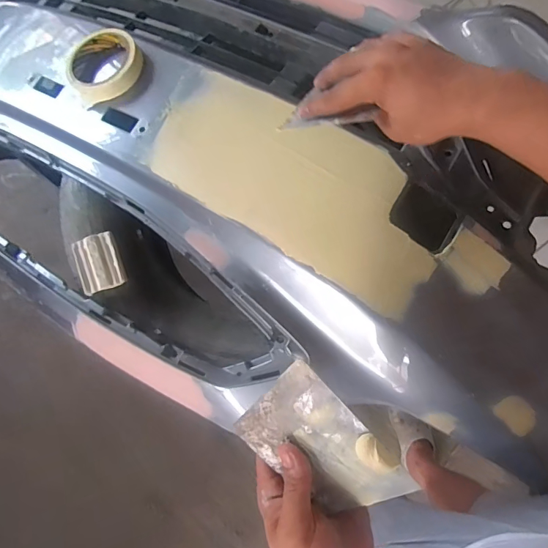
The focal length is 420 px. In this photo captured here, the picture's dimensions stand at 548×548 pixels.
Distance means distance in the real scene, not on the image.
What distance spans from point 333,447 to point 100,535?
54.83 inches

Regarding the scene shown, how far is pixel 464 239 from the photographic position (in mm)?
434

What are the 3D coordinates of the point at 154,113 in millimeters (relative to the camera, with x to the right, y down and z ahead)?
(-144, -196, 531)

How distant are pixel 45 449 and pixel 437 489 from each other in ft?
4.331

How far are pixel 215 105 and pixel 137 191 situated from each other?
0.140 metres

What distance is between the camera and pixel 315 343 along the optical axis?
1.512ft

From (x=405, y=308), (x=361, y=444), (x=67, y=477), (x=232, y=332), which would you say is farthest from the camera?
(x=67, y=477)

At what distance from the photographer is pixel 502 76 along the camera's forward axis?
0.304 metres

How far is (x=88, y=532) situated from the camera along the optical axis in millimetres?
1349

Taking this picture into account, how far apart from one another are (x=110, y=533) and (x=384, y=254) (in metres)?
1.389

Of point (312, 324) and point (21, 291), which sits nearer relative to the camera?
point (312, 324)

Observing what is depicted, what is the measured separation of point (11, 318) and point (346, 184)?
4.232 ft

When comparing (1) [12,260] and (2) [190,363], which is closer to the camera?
(2) [190,363]

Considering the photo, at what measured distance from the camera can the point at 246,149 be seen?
495 mm

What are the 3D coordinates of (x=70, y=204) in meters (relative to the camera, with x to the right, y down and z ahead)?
(-0.259, -0.089, 0.571)

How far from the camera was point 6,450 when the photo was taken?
147.4 cm

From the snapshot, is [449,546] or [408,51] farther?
[449,546]

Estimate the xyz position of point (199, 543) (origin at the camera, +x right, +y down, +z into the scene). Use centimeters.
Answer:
(-21.7, 81.6, 129.3)

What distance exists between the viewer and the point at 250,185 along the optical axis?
19.01 inches

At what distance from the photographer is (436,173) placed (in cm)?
46.1

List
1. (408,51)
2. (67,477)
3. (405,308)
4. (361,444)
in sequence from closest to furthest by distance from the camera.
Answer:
(361,444) < (408,51) < (405,308) < (67,477)

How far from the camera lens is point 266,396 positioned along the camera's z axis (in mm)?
297

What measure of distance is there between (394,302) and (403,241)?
0.066m
